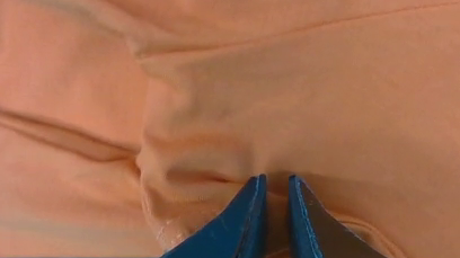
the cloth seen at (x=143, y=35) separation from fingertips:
6.7 cm
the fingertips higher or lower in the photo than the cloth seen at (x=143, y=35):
lower
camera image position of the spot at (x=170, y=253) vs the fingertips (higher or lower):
lower
